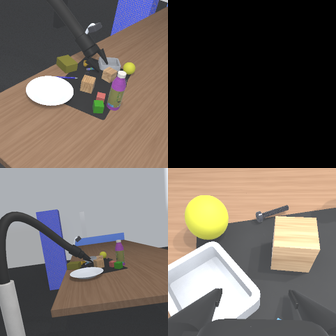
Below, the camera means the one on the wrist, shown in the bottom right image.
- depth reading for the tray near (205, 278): 7.6 inches.
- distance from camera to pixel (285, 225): 7.2 inches.
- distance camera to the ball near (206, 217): 7.6 inches.
